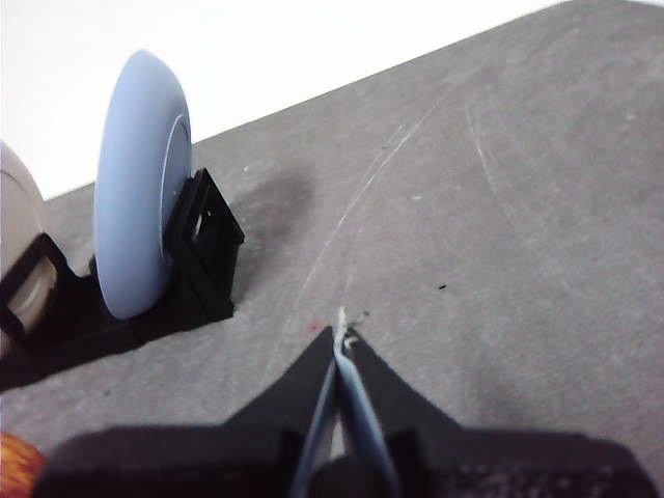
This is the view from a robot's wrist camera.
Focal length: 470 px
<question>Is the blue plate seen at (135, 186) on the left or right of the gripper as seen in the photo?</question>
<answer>Left</answer>
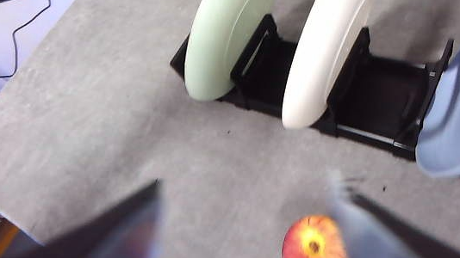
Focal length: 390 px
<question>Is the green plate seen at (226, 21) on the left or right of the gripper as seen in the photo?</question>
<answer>Left</answer>
